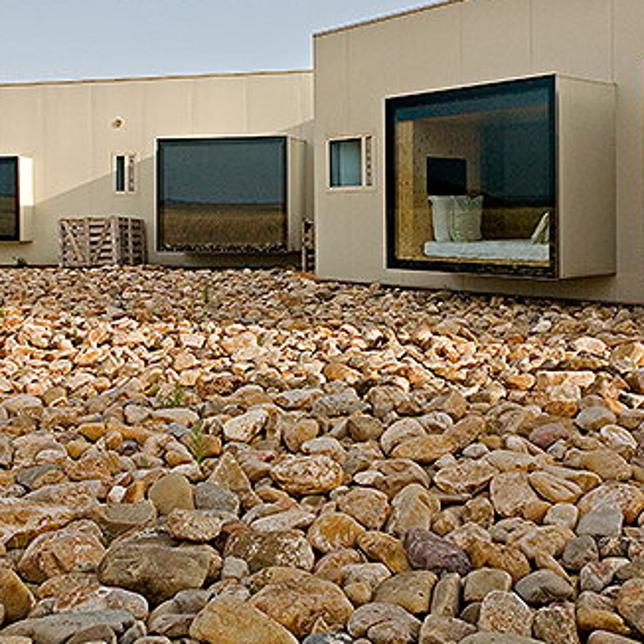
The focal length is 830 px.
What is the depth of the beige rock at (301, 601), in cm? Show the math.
Opposite edges: (275, 580), (341, 628)
True span ≈ 20.7 cm
Apparent span = sqrt((341 - 275)^2 + (628 - 580)^2) = 82 px
Depth = focal length * true span / apparent span = 830 * 20.7 / 82 = 209.5 cm
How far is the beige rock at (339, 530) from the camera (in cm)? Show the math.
Opposite edges: (307, 531), (365, 531)
True span ≈ 17.8 cm
Apparent span = 365 - 307 = 58 px
Depth = focal length * true span / apparent span = 830 * 17.8 / 58 = 254.7 cm
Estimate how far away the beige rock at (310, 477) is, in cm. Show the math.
Opposite edges: (271, 477), (342, 472)
True span ≈ 26.2 cm
Apparent span = sqrt((342 - 271)^2 + (477 - 472)^2) = 71 px
Depth = focal length * true span / apparent span = 830 * 26.2 / 71 = 306.3 cm
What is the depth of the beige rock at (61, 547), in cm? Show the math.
Opposite edges: (17, 566), (105, 548)
True span ≈ 25.7 cm
Apparent span = sqrt((105 - 17)^2 + (566 - 548)^2) = 90 px
Depth = focal length * true span / apparent span = 830 * 25.7 / 90 = 237.0 cm
